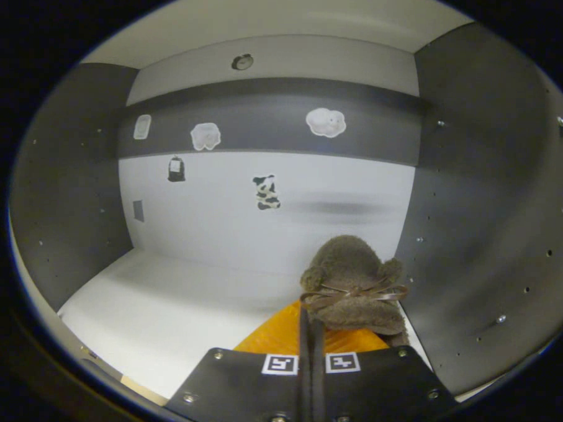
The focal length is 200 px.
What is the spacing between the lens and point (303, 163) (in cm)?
24.2

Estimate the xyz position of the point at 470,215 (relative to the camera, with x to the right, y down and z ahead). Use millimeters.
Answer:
(164, 2, 115)

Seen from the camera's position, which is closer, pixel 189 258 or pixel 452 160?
pixel 452 160

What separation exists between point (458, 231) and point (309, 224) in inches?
7.40

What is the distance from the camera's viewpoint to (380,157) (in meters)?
0.226

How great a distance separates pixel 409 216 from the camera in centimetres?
23.8

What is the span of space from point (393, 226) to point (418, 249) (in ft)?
0.200

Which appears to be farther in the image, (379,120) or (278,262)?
(278,262)

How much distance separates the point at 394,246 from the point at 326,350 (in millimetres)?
248

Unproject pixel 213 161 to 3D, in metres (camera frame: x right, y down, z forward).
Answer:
(-0.094, -0.077, 0.254)

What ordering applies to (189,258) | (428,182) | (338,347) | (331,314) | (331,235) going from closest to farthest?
(338,347)
(331,314)
(428,182)
(331,235)
(189,258)

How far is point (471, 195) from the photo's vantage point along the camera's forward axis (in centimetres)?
11.5

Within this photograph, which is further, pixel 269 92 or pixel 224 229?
pixel 224 229

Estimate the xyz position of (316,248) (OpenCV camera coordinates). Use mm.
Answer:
(50, 62, 282)

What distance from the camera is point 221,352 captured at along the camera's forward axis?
63mm

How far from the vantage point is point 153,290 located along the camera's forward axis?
0.781 ft

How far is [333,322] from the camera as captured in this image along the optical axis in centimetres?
9.5

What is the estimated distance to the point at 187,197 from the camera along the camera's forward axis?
279 mm

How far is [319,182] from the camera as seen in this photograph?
9.78 inches

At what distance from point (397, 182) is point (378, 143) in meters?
0.066

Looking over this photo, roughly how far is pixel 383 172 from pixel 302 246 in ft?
0.534

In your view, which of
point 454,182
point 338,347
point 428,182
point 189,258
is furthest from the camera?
point 189,258

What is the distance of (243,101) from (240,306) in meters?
0.307
